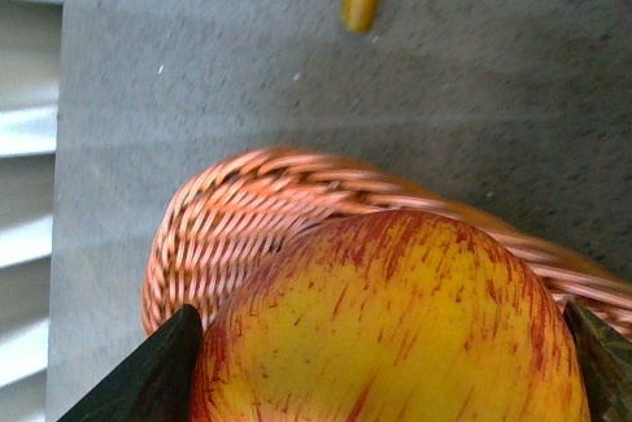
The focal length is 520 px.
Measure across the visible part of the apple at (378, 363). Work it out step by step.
True span ≈ 6.0 cm
Edge pixels: (197, 363), (576, 363)
Span in the image = 576 − 197 = 379 px
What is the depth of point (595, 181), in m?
0.19
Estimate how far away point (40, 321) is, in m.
0.57
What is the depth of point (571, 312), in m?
0.09
